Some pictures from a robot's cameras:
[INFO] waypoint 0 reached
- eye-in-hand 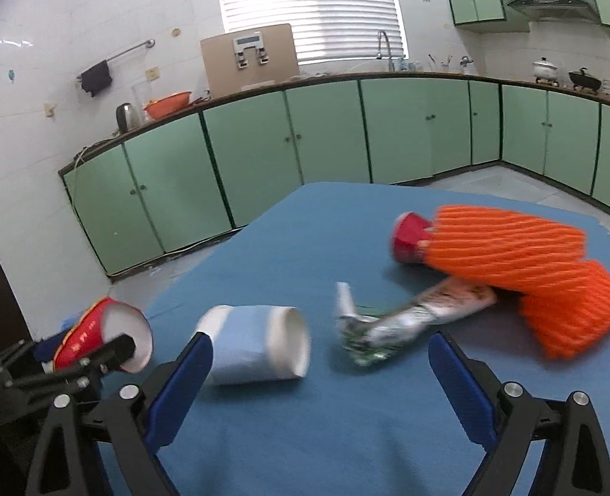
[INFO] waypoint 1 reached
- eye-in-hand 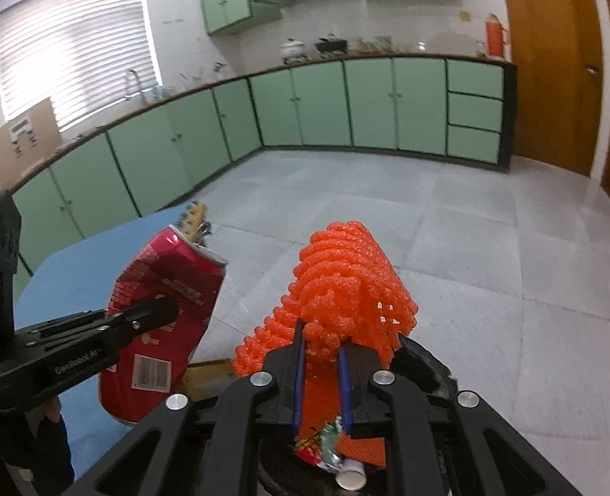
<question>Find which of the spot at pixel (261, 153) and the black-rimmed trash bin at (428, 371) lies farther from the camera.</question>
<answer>The spot at pixel (261, 153) is further away.</answer>
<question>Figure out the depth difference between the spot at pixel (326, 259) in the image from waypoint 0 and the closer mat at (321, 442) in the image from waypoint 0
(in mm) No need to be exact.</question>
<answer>Roughly 169 mm farther from the camera.</answer>
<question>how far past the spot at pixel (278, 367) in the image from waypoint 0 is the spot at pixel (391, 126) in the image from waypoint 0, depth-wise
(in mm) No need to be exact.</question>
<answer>It's 1345 mm deeper.</answer>
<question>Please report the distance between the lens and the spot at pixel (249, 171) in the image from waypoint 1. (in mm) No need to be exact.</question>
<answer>Looks like 2144 mm.</answer>
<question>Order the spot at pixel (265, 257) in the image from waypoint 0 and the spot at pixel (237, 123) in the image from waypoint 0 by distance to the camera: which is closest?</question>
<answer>Closer: the spot at pixel (265, 257) in the image from waypoint 0</answer>
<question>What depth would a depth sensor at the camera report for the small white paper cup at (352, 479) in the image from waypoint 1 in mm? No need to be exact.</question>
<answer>It's about 373 mm away.</answer>
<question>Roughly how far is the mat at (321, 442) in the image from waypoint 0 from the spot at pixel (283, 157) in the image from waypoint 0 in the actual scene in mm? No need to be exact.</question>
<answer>The distance is about 1431 mm.</answer>
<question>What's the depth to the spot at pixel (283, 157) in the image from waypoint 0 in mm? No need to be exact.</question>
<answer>1429 mm, roughly.</answer>
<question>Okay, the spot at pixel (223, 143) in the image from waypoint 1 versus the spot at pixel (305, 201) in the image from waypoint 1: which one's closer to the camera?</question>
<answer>That would be the spot at pixel (305, 201) in the image from waypoint 1.</answer>
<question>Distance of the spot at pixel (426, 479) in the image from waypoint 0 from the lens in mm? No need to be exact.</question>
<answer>Estimated at 102 mm.</answer>
